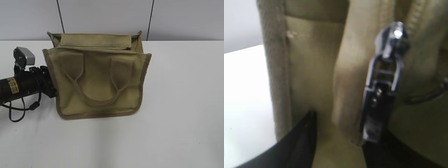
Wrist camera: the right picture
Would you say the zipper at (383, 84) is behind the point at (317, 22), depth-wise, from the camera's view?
nope
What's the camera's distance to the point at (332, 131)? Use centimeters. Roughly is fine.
about 12 cm
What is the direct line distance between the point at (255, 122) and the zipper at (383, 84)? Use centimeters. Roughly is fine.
about 19 cm
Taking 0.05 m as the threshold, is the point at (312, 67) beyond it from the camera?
yep
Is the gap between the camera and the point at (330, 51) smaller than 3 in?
nope
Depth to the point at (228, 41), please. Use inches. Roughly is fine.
about 14 in
